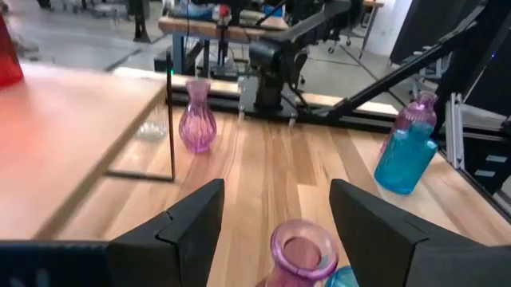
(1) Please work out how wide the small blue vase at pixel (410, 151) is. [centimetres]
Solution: Roughly 6.2 cm.
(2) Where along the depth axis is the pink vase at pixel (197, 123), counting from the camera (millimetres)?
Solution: The pink vase at pixel (197, 123) sits about 405 mm away.
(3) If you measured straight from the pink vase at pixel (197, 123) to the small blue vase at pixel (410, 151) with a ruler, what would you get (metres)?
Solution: 0.325 m
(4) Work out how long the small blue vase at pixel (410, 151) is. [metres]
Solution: I'd guess 0.116 m.
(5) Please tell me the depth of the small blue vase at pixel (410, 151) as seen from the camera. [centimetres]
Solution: 38.2 cm.
